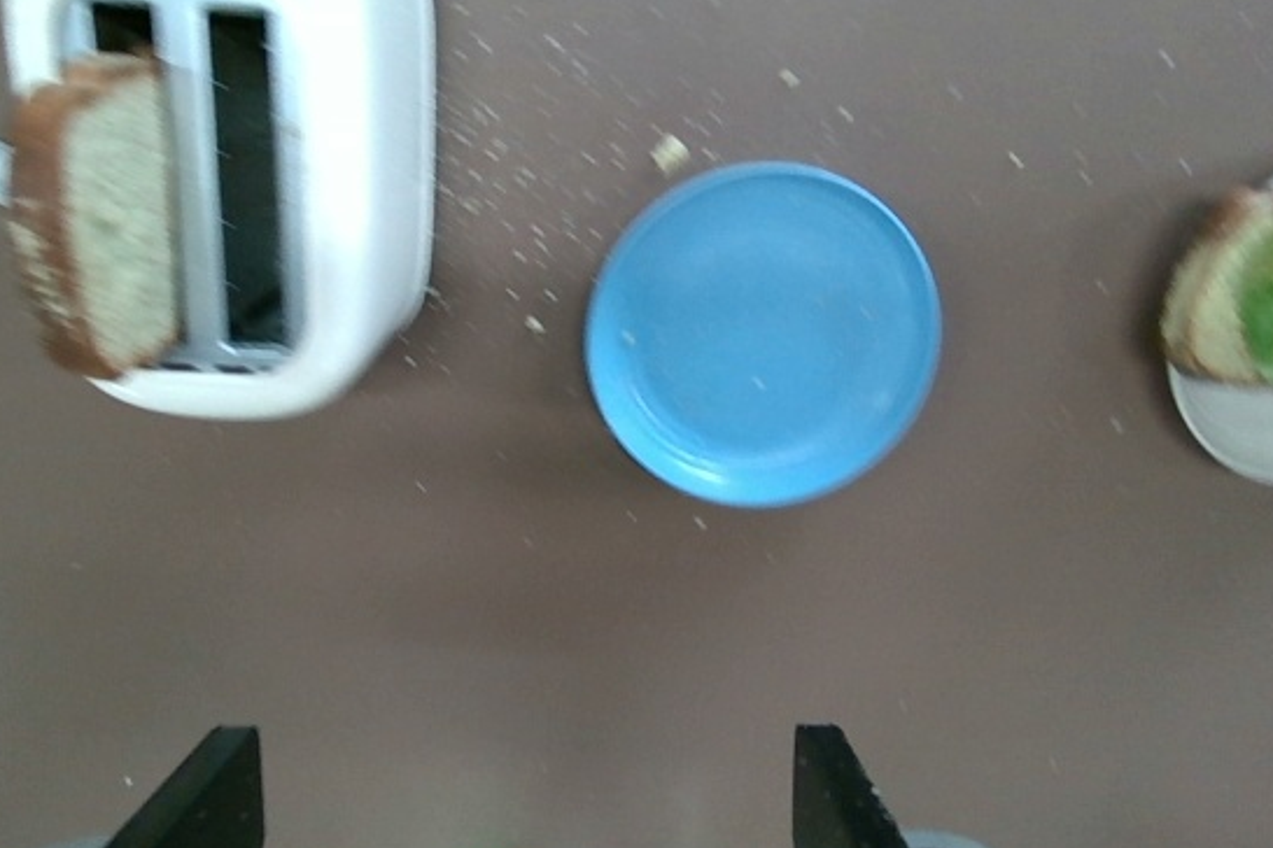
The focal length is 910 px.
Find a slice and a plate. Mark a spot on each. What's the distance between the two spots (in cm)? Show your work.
Slice: pixel (92, 166), depth ≈ 29.0 cm
Plate: pixel (763, 322), depth ≈ 52.6 cm
Offset across the image ≈ 26.4 cm
Depth offset = 52.6 - 29.0 = 23.6 cm
Straight-line distance = sqrt(offset across the image^2 + depth offset^2) = sqrt(26.4^2 + 23.6^2) = 35.4 cm
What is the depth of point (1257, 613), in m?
0.603
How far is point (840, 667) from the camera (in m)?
0.613
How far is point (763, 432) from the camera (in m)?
0.548
